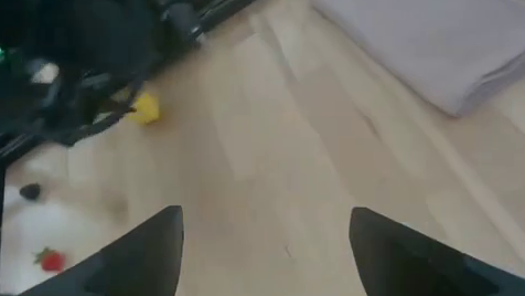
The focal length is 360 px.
[request] Relative to the gripper's current aim, how far over and up or down is the flat brown sheet located at column 443, row 30, in millimeters? No need to be exact. Leave out the unit. Positive means left and down.
[reply] [-191, -64]
[request] In the approach direction, what's the distance between the fingertips and the flat brown sheet located at column 443, row 30, in millimeters? No need to be exact. Leave out the unit.
[reply] 270
